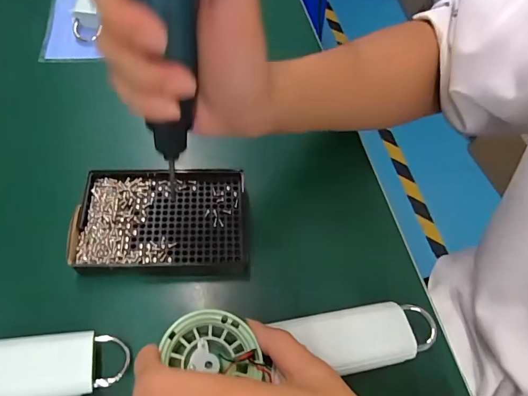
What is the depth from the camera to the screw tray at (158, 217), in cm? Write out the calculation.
Opposite edges: (71, 222), (248, 222)
True span across the view ≈ 15.3 cm
Span in the image = 248 - 71 = 177 px
Focal length ≈ 370 px
Depth = focal length · true span / span in the image = 370 · 15.3 / 177 = 32.0 cm
